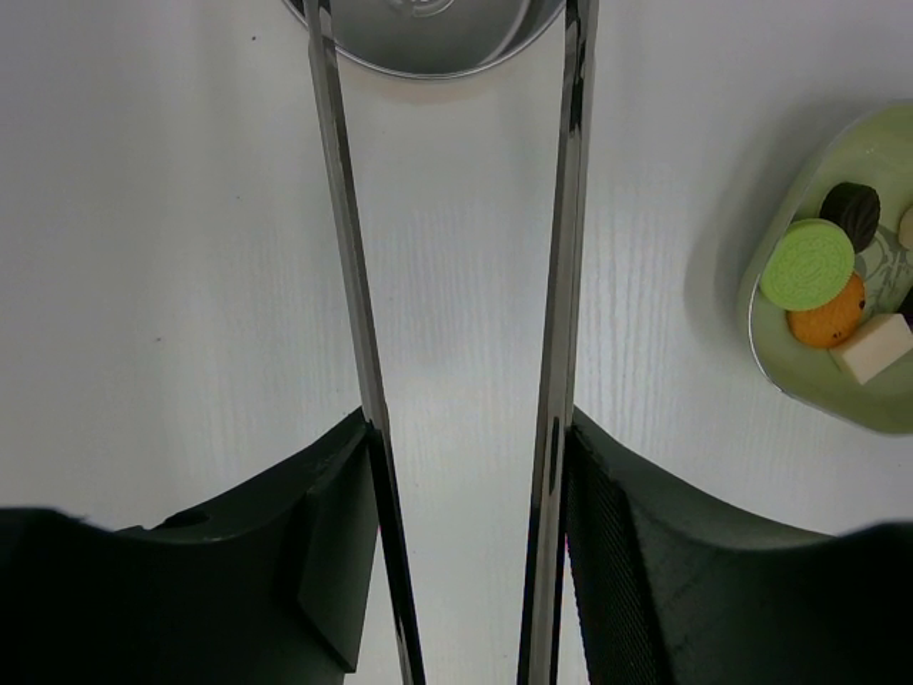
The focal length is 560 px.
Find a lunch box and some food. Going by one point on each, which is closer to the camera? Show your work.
Lunch box: pixel (422, 26), depth ~ 23.9 cm
Food: pixel (825, 280), depth ~ 26.7 cm
Comparison: 23.9 < 26.7
Closer: lunch box
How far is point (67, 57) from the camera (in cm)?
22.9
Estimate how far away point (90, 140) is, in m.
0.24
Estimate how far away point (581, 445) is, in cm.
11.0
